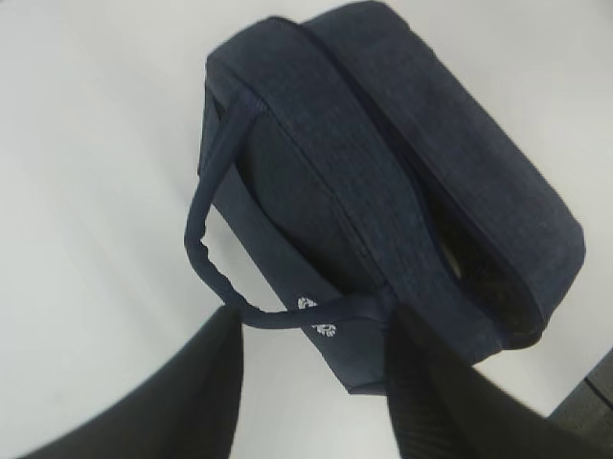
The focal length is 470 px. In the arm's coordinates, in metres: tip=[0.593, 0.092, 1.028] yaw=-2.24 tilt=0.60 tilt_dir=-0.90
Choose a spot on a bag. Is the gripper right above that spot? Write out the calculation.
Bag: pixel (383, 172)
Spot straight below the gripper: (258, 324)
Offset right in the image ≈ 0.042 m
Offset up in the image ≈ 0.068 m
Image right, in the arm's axes = (cos(yaw), sin(yaw)) = (cos(-2.24), sin(-2.24)) = (-0.620, -0.784)
Image up, in the arm's axes = (-sin(yaw), cos(yaw)) = (0.784, -0.620)
Move = offset right · image right + offset up · image up = 0.042 · (-0.620, -0.784) + 0.068 · (0.784, -0.620) = (0.027, -0.075) m
Goal = tip + move = (0.593, 0.092) + (0.027, -0.075) = (0.620, 0.017) m
Distance to move = √(0.027² + (-0.075)²) = 0.080 m
Lined up (within 0.02 m)? 0.080 ≥ 0.02, so no
